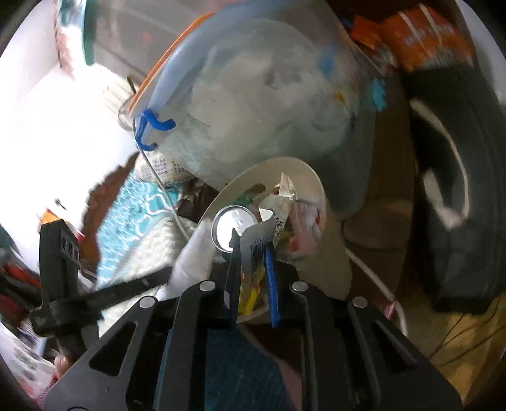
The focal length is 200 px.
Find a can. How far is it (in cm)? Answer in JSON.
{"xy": [237, 217], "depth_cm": 18.7}
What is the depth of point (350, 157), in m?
0.29
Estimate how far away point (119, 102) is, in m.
1.51
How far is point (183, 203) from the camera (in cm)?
56.8
